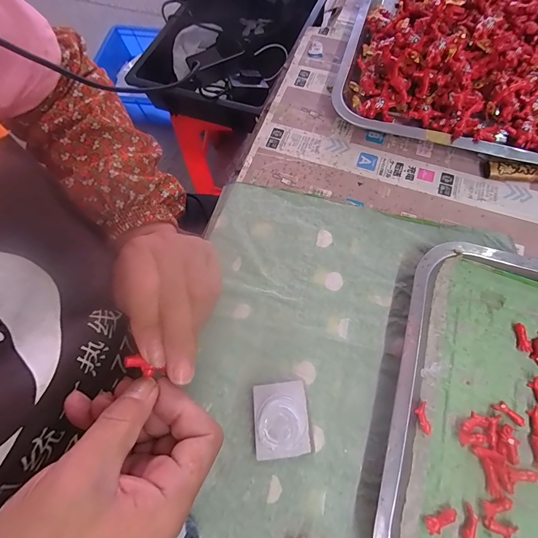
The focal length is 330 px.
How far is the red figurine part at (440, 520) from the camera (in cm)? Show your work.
Endpoints: (425, 526), (456, 511)
Actual size ≈ 2.4 cm
Apparent size = √((456 - 425)² + (526 - 511)²) = 34 px
Depth = focal length · actual size / apparent size = 330 · 2.4 / 34 = 23.3 cm
